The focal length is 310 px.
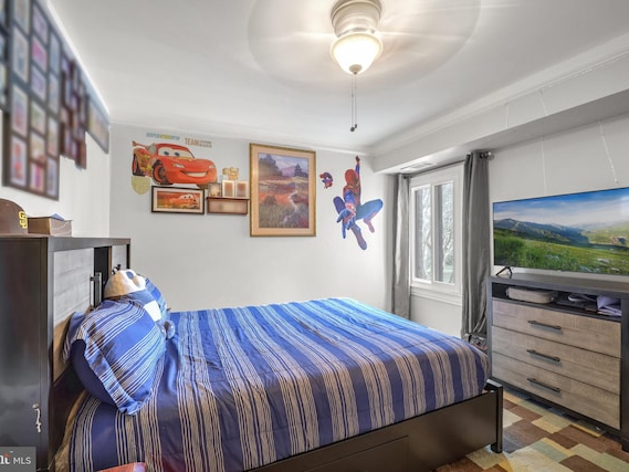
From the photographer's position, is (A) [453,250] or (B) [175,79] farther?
(A) [453,250]

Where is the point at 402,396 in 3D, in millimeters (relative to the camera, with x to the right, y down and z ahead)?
(455, 826, 1575)

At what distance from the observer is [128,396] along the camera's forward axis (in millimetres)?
1134

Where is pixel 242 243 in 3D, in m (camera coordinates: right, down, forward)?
(-0.84, 0.09, 3.55)

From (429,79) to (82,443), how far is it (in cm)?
289

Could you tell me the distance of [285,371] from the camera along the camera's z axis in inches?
57.8

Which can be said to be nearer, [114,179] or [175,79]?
[175,79]

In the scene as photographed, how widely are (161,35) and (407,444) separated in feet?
8.91

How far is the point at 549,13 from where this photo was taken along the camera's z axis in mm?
1699

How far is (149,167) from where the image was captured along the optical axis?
316 centimetres

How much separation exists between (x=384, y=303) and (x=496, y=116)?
2740 mm

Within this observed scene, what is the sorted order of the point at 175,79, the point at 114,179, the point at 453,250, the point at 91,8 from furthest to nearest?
the point at 453,250 → the point at 114,179 → the point at 175,79 → the point at 91,8

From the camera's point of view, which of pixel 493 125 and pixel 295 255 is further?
pixel 295 255

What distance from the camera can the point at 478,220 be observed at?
3.20m

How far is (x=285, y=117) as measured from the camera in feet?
10.3

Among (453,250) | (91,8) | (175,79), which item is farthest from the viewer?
(453,250)

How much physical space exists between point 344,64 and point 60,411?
2.12 metres

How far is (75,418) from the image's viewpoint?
110 cm

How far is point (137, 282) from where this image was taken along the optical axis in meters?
1.81

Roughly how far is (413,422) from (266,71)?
8.03ft

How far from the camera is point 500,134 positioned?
2.67 metres

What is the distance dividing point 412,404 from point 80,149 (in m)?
2.69

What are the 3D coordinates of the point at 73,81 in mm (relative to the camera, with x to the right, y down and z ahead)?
(-1577, -1011, 1989)
